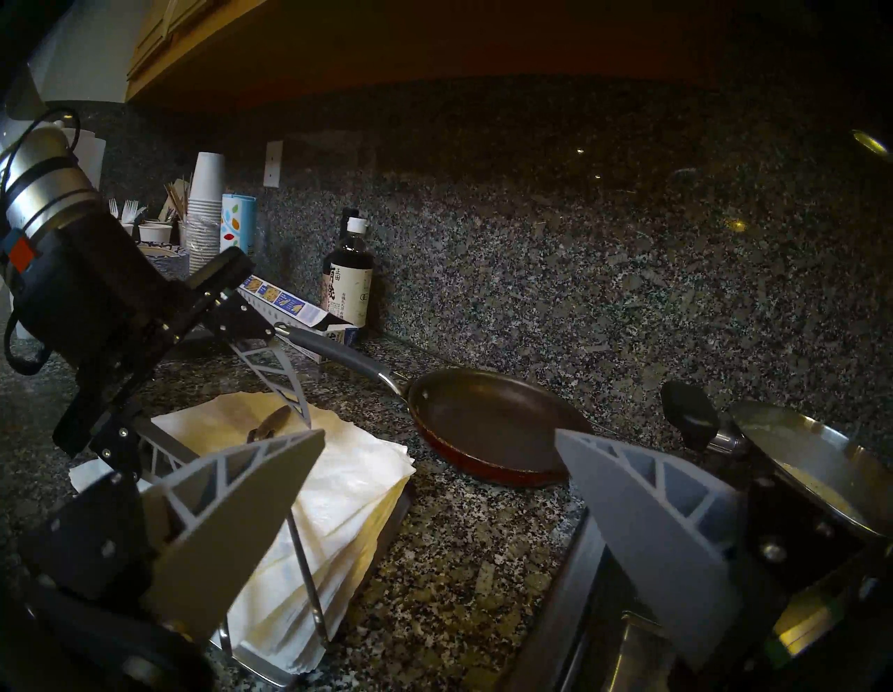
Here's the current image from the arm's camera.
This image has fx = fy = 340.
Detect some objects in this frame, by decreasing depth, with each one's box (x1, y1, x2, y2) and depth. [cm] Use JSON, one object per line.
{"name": "white plastic fork", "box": [121, 200, 138, 224], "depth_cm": 80.0}
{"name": "white wall outlet", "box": [263, 141, 283, 188], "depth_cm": 78.2}
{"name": "white cup stack", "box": [185, 152, 225, 272], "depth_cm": 68.2}
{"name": "blue patterned paper cup", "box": [220, 194, 256, 254], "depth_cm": 61.2}
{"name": "dark sauce bottle", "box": [321, 209, 374, 327], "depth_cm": 53.1}
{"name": "white cardboard box", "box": [239, 275, 359, 363], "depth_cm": 51.5}
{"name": "black frying pan", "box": [275, 323, 592, 487], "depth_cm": 39.5}

